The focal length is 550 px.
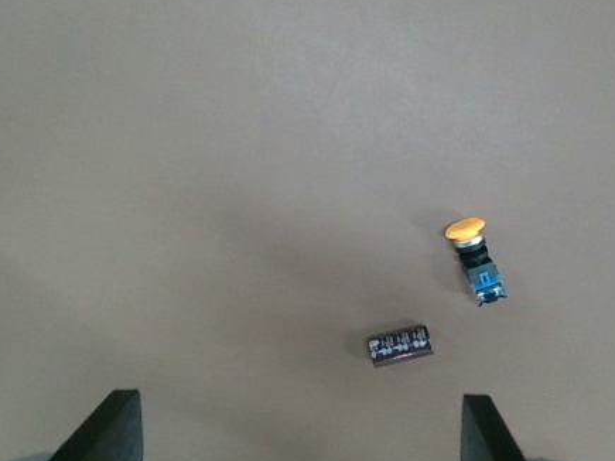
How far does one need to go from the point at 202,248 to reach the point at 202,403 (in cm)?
17.0

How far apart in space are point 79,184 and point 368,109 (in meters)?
0.307

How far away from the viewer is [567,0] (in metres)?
0.499

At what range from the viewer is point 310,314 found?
0.574 meters

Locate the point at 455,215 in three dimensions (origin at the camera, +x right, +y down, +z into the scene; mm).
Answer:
(150, -15, 542)

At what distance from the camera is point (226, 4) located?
535mm

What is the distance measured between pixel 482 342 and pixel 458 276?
0.246 ft

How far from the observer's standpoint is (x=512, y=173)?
20.85 inches

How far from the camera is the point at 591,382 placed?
55.3 cm

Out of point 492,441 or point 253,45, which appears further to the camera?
point 253,45

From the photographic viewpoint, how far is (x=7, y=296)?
0.607m

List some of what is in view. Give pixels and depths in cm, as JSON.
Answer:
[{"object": "cylinder", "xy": [402, 344], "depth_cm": 54.3}, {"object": "button", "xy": [470, 246], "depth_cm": 51.4}]

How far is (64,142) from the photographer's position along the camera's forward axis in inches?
22.62

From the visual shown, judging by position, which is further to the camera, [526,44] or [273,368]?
[273,368]

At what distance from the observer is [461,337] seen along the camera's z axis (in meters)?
0.561

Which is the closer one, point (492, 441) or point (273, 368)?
point (492, 441)

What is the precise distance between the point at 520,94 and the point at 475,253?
0.163m

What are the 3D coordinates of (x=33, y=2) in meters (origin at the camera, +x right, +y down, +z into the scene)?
(-0.275, -0.230, 0.555)
